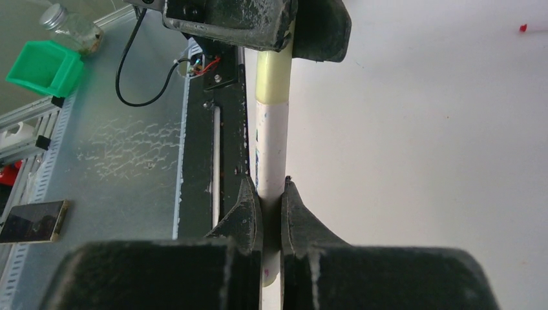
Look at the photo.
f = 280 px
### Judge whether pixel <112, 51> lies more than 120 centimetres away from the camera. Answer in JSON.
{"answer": false}

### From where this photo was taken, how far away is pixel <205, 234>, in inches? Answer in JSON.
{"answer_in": 15.8}

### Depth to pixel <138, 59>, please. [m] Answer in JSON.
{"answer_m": 0.659}

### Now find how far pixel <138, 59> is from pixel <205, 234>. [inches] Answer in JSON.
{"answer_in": 19.1}

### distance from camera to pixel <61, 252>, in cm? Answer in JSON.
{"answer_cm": 48.9}

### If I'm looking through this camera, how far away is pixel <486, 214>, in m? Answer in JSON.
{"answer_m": 0.294}

